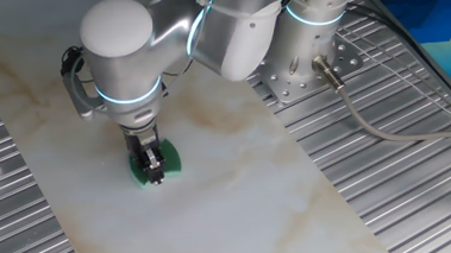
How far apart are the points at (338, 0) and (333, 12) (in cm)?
3.2
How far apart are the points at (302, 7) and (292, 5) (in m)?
0.03
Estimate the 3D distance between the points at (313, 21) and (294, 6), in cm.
4.8
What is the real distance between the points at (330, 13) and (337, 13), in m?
0.02
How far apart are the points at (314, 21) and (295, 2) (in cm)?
5.4
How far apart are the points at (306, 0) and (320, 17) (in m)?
0.05
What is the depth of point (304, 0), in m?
1.04
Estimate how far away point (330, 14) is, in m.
1.06
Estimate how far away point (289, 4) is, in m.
1.08
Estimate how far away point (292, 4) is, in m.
1.07
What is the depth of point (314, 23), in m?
1.08
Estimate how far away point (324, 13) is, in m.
1.05
